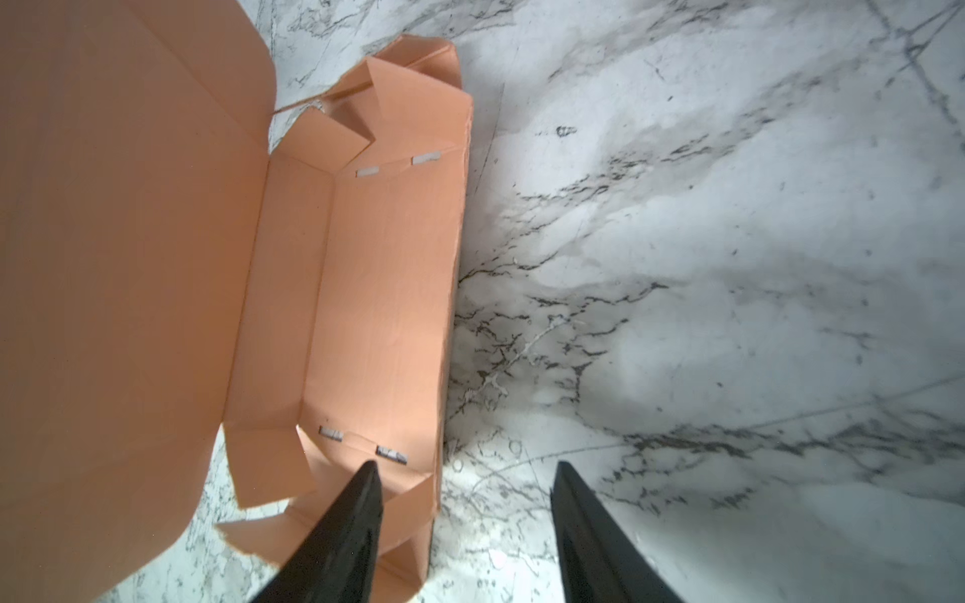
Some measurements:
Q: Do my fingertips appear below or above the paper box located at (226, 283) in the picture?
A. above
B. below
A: B. below
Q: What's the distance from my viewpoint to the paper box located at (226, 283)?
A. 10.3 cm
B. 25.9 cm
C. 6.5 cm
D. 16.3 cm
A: D. 16.3 cm
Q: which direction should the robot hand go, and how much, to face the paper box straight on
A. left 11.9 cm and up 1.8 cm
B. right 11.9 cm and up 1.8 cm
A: A. left 11.9 cm and up 1.8 cm
